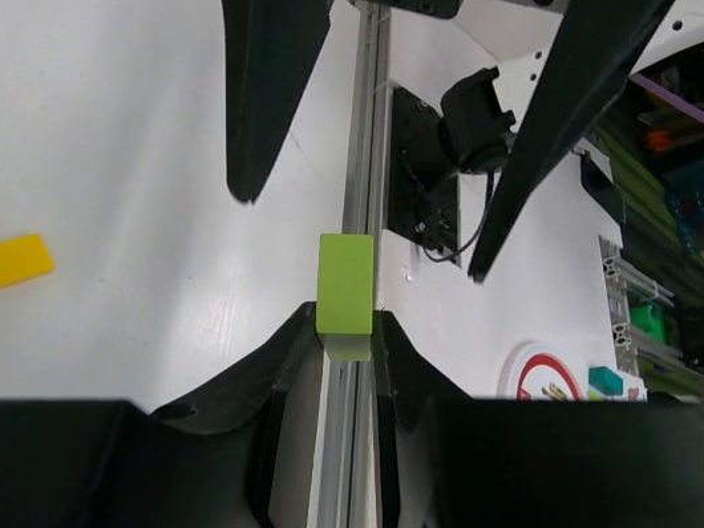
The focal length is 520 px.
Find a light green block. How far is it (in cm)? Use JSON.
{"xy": [344, 292], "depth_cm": 12.6}
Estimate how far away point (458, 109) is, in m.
0.502
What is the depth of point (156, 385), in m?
0.354
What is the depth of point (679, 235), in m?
3.807
